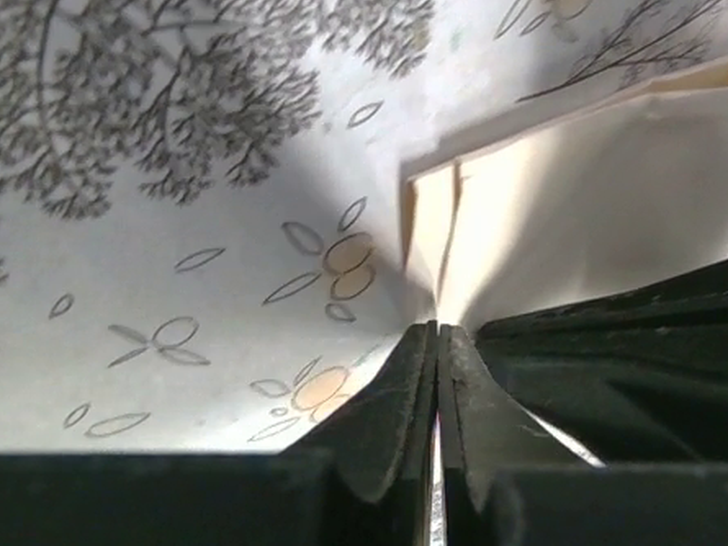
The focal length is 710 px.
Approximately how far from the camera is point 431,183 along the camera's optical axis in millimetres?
122

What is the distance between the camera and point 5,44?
76 millimetres

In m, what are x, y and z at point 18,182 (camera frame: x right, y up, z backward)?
(-0.040, 0.011, -0.087)

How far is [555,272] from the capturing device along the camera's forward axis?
158 millimetres

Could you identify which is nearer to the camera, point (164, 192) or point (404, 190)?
point (164, 192)

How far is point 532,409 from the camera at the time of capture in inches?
6.34

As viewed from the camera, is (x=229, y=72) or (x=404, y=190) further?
(x=404, y=190)

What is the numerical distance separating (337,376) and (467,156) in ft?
0.182

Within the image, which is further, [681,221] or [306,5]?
[681,221]

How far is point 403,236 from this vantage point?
0.130 meters

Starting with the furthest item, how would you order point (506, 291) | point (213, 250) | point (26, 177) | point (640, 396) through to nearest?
point (506, 291)
point (640, 396)
point (213, 250)
point (26, 177)

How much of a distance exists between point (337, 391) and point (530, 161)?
0.064 m

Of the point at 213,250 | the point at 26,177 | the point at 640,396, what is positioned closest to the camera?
the point at 26,177

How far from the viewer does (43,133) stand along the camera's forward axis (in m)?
0.084

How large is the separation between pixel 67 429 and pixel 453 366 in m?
0.063

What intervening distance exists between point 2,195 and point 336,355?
0.073 metres

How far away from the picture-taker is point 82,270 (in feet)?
0.327

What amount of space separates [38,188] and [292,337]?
5.6 cm

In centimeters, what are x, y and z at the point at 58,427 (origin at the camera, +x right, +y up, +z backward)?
(-4.8, -2.4, -11.7)

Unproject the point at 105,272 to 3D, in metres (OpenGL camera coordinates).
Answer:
(-0.035, 0.000, -0.102)

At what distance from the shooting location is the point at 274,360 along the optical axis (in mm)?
135

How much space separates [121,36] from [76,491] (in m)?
0.060

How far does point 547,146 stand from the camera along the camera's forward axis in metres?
0.131
